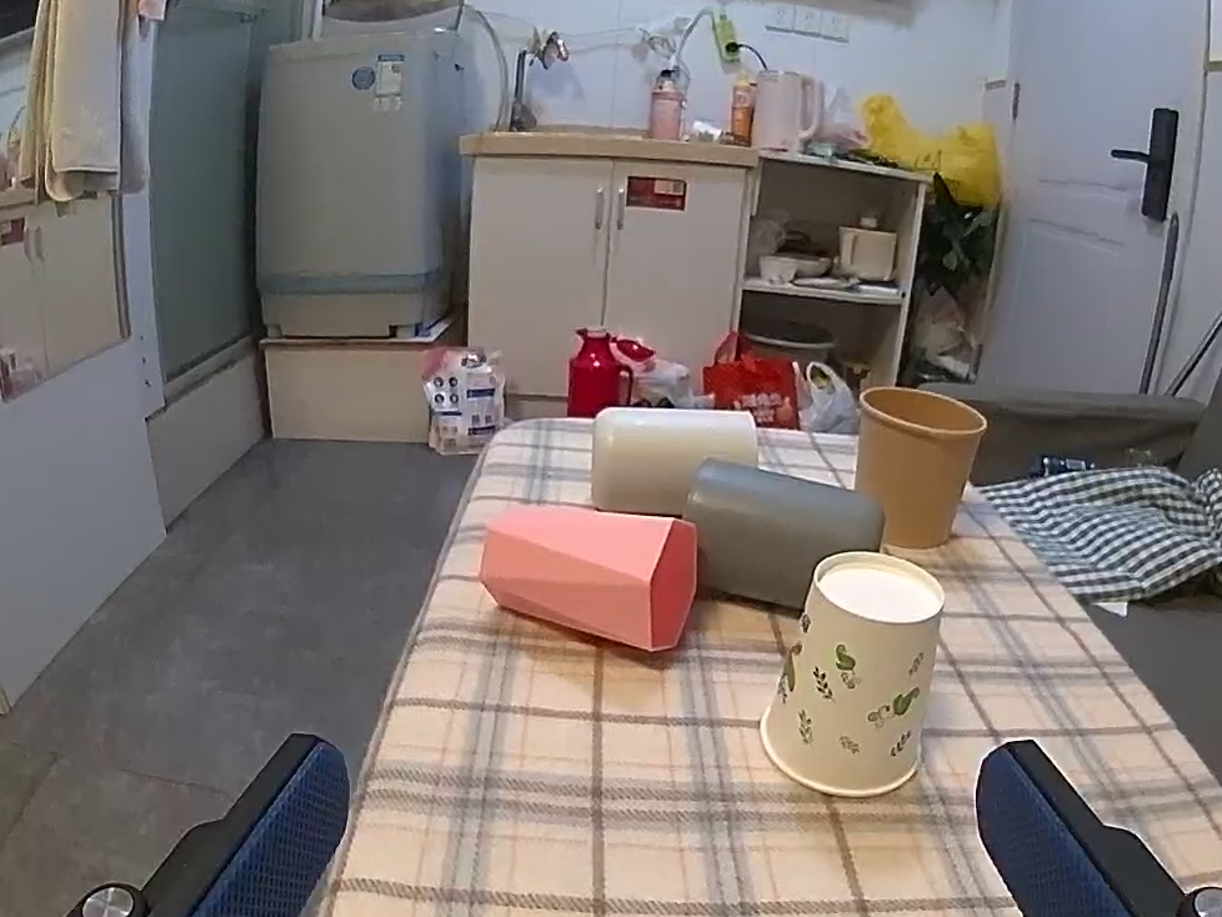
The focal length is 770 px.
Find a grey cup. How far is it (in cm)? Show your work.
Pixel: (767, 530)
Edge pixels: (767, 603), (792, 479)
Span in pixels = sqrt((792 - 767)^2 + (603 - 479)^2) = 126 px
Real span: about 6.7 cm
Distance = focal length * real span / span in pixels = 770 * 6.7 / 126 = 40.9 cm
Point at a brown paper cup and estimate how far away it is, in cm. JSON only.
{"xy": [921, 440], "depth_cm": 46.5}
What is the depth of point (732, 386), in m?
1.918
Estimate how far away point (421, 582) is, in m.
1.369
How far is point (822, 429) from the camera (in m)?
1.983
